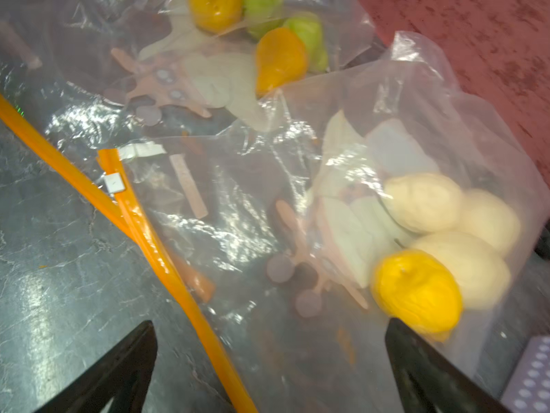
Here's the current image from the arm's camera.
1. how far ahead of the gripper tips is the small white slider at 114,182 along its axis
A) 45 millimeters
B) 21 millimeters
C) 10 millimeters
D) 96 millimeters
D
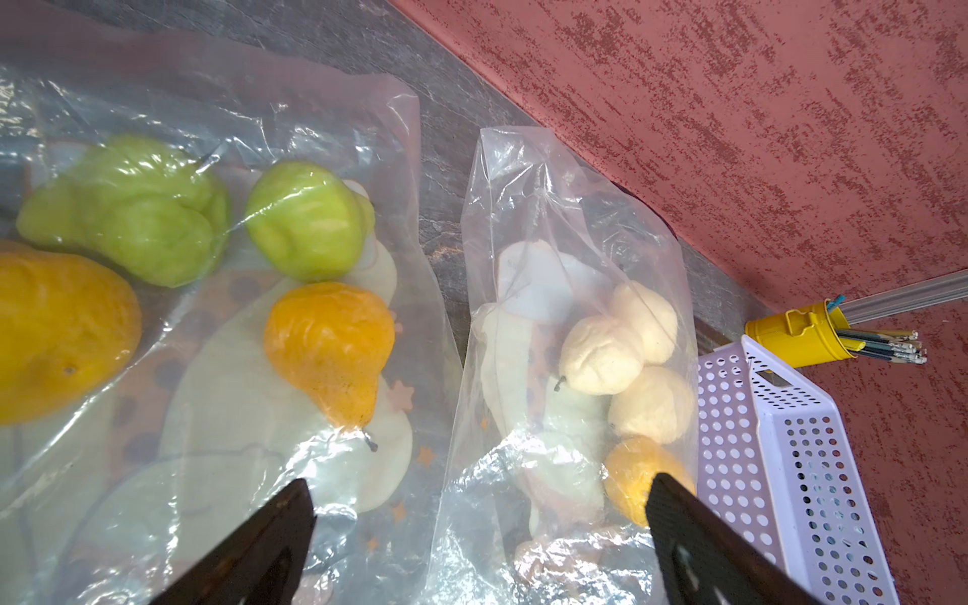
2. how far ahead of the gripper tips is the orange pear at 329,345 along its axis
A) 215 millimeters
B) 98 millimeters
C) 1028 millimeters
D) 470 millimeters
B
